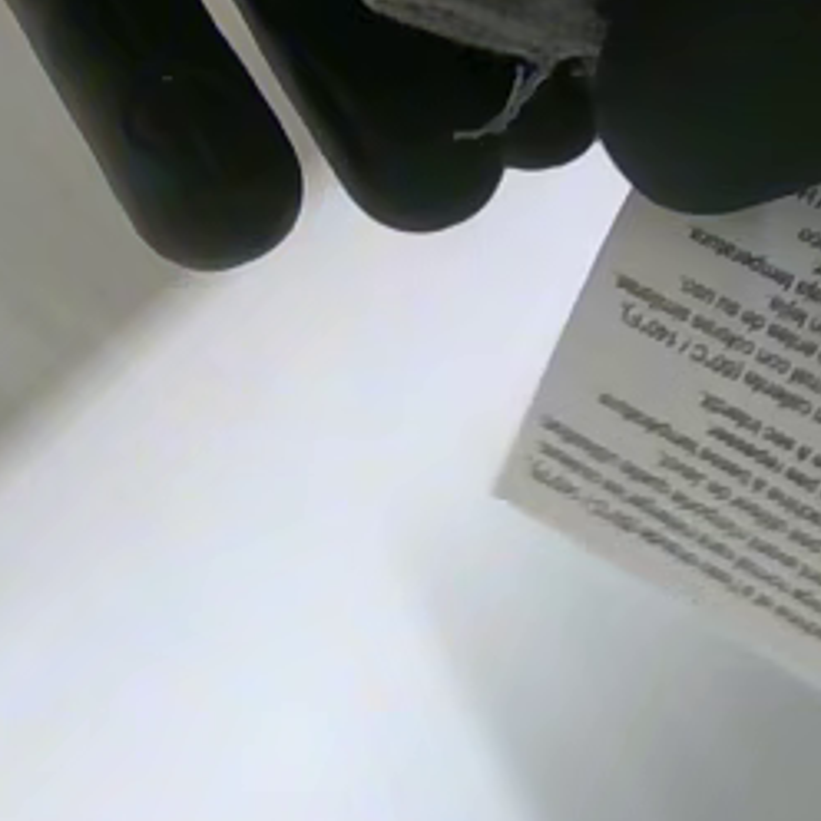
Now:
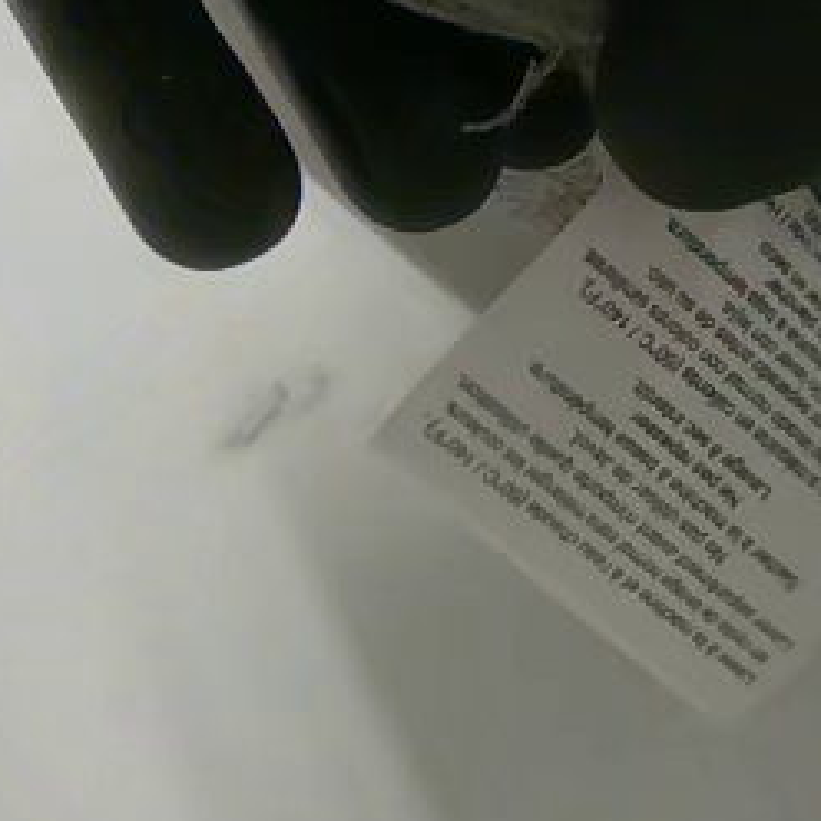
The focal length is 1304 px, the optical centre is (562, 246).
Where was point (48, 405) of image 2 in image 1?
out of view
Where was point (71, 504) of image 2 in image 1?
out of view
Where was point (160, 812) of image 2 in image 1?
out of view
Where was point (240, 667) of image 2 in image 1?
out of view
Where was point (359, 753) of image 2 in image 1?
out of view
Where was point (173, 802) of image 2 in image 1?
out of view
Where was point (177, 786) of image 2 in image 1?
out of view
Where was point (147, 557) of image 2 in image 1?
out of view
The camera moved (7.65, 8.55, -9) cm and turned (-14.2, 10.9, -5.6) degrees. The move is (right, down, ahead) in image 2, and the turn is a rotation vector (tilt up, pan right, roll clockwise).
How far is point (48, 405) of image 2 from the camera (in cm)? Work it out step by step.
Match in image 1: out of view, so can't triangulate
Depth ≈ 32.0 cm
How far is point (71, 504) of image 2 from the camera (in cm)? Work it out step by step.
Match in image 1: out of view, so can't triangulate
Depth ≈ 29.9 cm
